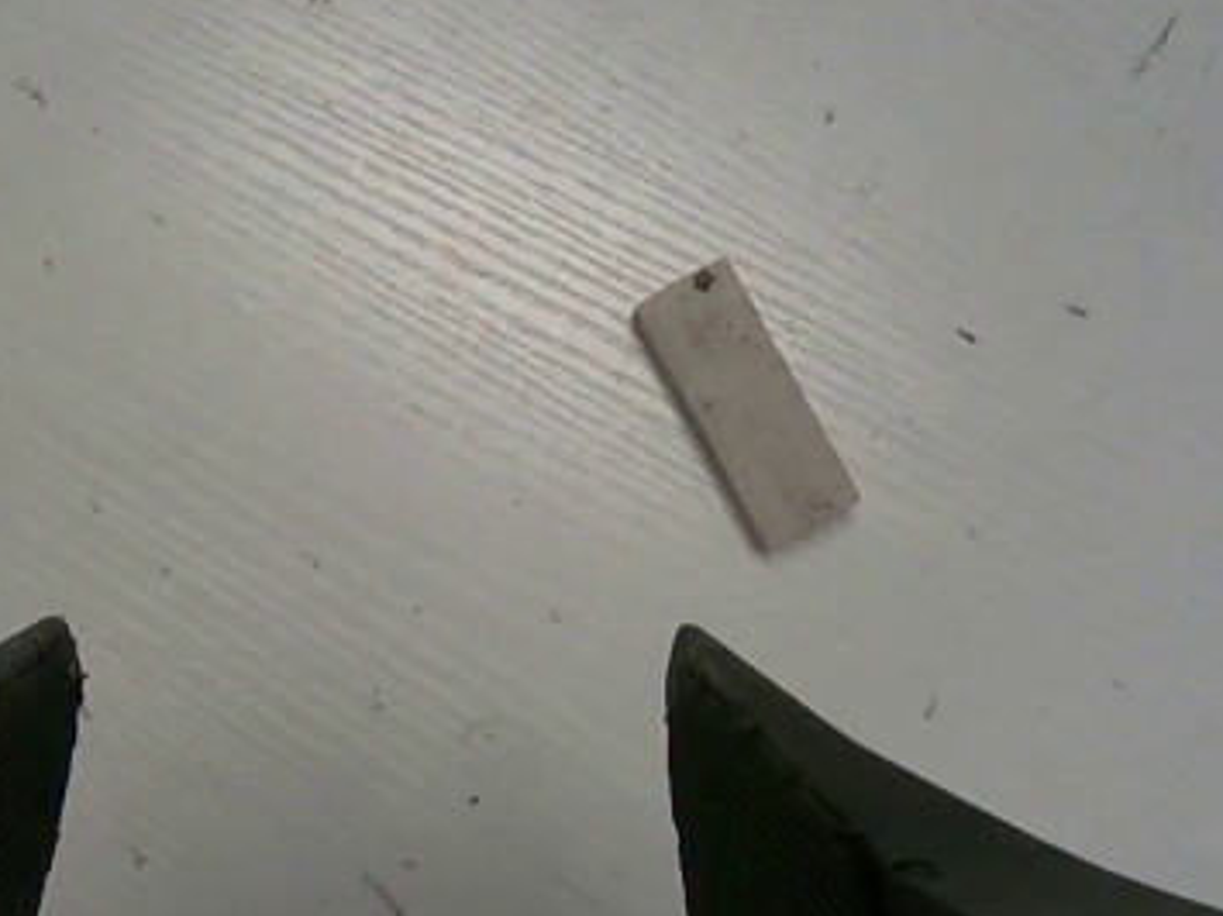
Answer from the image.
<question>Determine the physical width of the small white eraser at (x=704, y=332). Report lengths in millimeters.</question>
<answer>21 millimeters.</answer>
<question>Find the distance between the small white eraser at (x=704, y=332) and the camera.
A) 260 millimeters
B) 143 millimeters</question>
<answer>A) 260 millimeters</answer>
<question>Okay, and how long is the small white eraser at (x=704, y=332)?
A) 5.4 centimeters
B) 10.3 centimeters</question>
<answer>A) 5.4 centimeters</answer>
